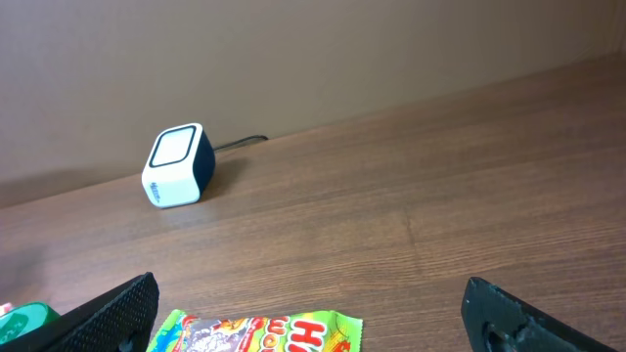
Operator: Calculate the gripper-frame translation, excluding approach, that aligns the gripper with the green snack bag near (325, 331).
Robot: Right by 1.1 centimeters and down by 13.4 centimeters.
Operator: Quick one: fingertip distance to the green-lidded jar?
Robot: 26.8 centimeters.
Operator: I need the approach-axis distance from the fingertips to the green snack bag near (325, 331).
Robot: 9.4 centimeters.
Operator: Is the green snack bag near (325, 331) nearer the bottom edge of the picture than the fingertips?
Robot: Yes.
